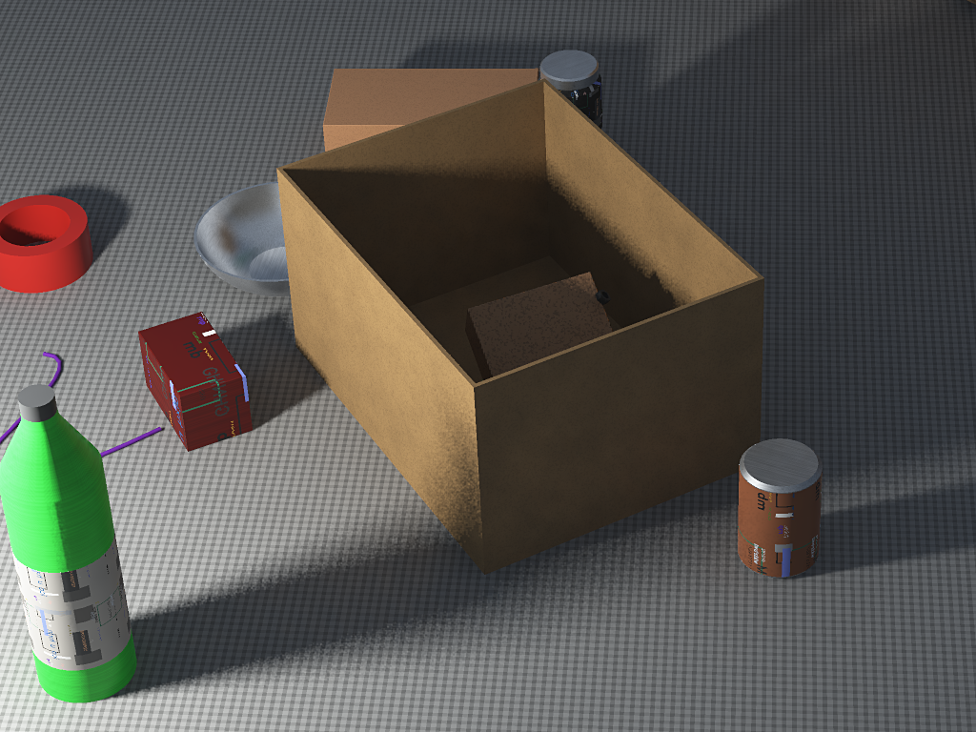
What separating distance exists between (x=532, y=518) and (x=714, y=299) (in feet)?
0.851

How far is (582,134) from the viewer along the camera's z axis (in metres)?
2.674

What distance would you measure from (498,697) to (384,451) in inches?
13.81

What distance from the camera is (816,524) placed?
2.427 meters

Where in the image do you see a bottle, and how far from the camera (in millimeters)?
[66,555], 2255 millimeters

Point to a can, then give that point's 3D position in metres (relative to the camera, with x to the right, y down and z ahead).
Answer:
(779, 507), at (0.258, 0.126, 2.391)

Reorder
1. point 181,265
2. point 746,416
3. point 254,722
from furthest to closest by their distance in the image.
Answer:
point 181,265, point 746,416, point 254,722

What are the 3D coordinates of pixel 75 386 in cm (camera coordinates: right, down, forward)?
(-41.5, 2.1, 271.4)

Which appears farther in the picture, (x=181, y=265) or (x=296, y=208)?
(x=181, y=265)

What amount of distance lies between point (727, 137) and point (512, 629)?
81.7cm

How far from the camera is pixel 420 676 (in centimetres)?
237.0

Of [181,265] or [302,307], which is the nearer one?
[302,307]

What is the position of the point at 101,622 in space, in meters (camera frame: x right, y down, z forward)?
(-0.332, 0.221, 2.315)

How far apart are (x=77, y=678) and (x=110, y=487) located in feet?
0.953

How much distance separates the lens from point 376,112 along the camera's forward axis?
2.952 metres

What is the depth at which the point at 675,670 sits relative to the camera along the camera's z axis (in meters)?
2.362

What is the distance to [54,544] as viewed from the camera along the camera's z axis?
2246mm

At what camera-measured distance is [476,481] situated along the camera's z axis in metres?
2.407

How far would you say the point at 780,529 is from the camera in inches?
94.77
